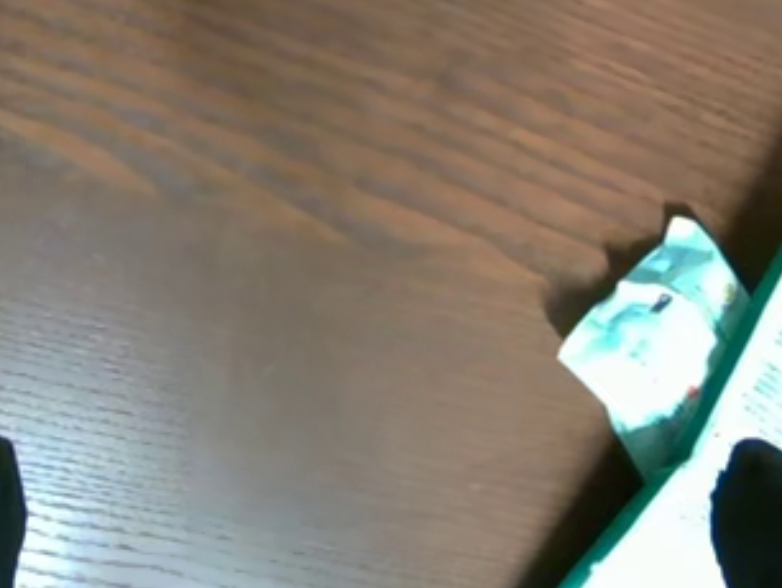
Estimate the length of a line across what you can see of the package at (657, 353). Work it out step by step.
True span ≈ 7.4 cm
Opposite edges: (608, 409), (733, 270)
Apparent span = sqrt((733 - 608)^2 + (409 - 270)^2) = 187 px
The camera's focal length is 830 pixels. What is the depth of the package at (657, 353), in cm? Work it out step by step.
Distance = focal length * true span / apparent span = 830 * 7.4 / 187 = 32.8 cm
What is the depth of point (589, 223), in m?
0.345
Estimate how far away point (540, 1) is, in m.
0.341
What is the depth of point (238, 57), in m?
0.313
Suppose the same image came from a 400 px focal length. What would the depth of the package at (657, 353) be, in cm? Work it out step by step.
Distance = focal length * true span / apparent span = 400 * 7.4 / 187 = 15.8 cm
